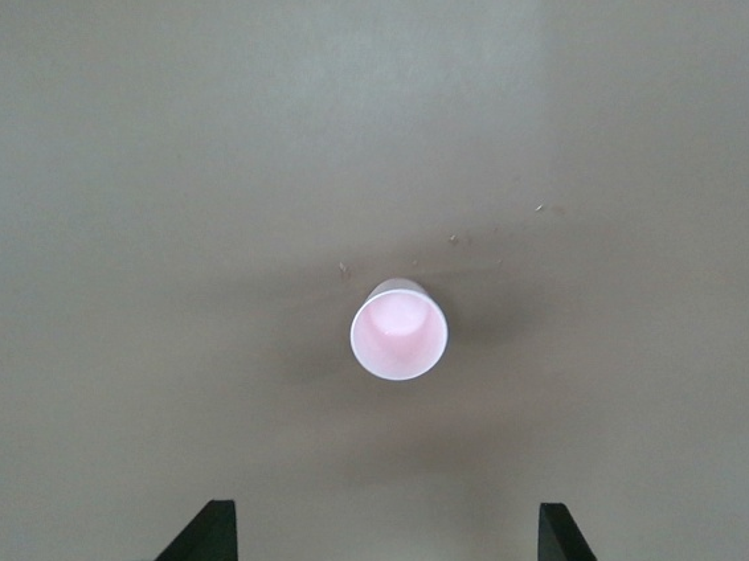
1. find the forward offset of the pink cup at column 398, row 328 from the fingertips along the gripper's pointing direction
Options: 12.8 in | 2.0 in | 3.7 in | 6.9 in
12.8 in
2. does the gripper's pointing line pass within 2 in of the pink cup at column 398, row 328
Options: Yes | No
Yes
